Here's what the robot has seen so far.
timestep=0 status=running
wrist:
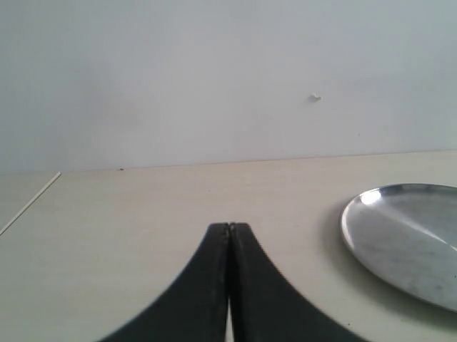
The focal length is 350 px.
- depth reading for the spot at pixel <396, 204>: 0.520m
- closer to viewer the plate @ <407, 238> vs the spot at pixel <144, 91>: The plate @ <407, 238>
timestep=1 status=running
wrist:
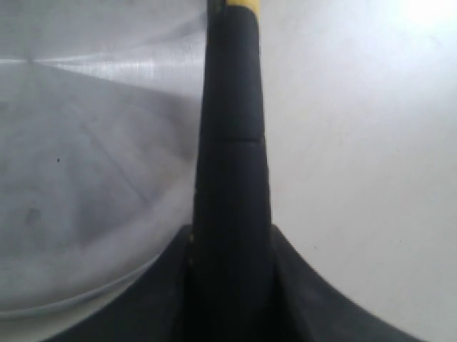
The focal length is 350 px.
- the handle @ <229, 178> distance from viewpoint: 0.087m
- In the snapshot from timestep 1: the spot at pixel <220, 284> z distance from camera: 0.077m
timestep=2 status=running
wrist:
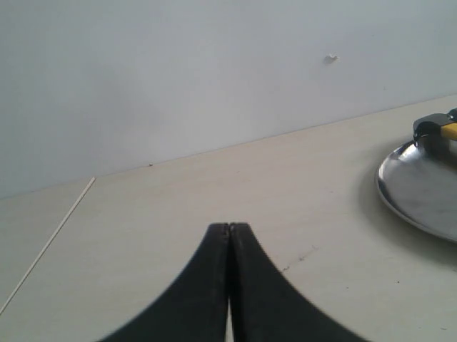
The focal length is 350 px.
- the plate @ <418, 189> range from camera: 0.438m
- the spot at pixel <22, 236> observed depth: 0.601m
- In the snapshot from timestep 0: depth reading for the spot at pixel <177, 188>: 0.624m
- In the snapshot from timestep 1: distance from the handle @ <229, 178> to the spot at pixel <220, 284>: 0.024m
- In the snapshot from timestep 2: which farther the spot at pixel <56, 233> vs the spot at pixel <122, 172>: The spot at pixel <122, 172>
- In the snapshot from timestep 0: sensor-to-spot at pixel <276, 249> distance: 0.453m
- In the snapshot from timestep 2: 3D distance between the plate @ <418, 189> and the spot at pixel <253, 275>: 0.423m
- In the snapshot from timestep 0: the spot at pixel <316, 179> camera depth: 0.620m
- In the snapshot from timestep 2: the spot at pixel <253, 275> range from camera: 0.083m
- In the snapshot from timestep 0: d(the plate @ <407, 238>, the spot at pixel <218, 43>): 0.414m
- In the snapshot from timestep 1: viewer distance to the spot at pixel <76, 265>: 0.178m
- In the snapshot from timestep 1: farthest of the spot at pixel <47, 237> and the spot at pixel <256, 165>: The spot at pixel <47, 237>
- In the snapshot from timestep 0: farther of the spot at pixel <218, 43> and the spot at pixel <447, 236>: The spot at pixel <218, 43>
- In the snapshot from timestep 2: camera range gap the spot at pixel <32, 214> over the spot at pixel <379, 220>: 0.255m
